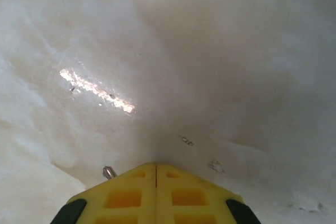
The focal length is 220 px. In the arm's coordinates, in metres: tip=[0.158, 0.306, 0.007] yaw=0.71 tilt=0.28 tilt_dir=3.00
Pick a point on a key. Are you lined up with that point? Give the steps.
Key: pixel (109, 172)
Going straight down, the gripper lands at: (157, 173)
Gap right in the image ≈ -0.022 m
Gap up in the image ≈ -0.002 m
Image right, in the arm's axes = (cos(yaw), sin(yaw)) = (cos(0.71), sin(0.71)) = (0.758, 0.652)
Image up, in the arm's axes = (-sin(yaw), cos(yaw)) = (-0.652, 0.758)
Move = gap right · image right + gap up · image up = -0.022 · (0.758, 0.652) + (-0.002) · (-0.652, 0.758) = (-0.015, -0.016) m
Target = tip + move = (0.158, 0.306) + (-0.015, -0.016) = (0.143, 0.290) m
Length of the move = √((-0.015)² + (-0.016)²) = 0.022 m
Lined up (within 0.02 m)? 0.022 ≥ 0.02, so no
